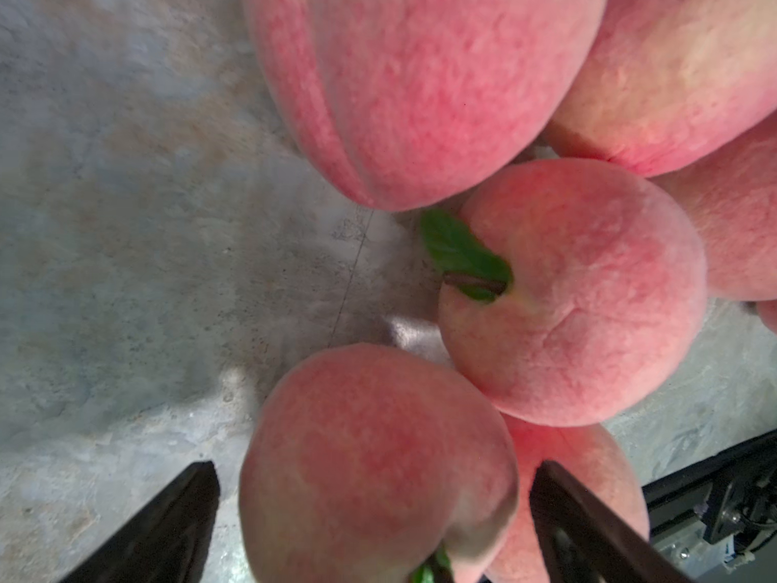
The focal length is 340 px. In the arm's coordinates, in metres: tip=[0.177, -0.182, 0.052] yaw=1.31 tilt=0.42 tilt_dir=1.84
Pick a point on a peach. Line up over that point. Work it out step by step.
Peach: at (378, 469)
Going straight down, the gripper lands at: (371, 476)
Gap right in the image ≈ -0.004 m
Gap up in the image ≈ 0.016 m
Image right, in the arm's axes = (cos(yaw), sin(yaw)) = (cos(1.31), sin(1.31)) = (0.258, 0.966)
Image up, in the arm's axes = (-sin(yaw), cos(yaw)) = (-0.966, 0.258)
Move = gap right * image right + gap up * image up = -0.004 * (0.258, 0.966) + 0.016 * (-0.966, 0.258) = (-0.016, 0.000) m
Goal = tip + move = (0.177, -0.182) + (-0.016, 0.000) = (0.161, -0.182) m
Distance to move = sqrt((-0.016)^2 + 0.000^2) = 0.016 m
Lined up already (within 0.02 m)? 0.016 < 0.02, so yes
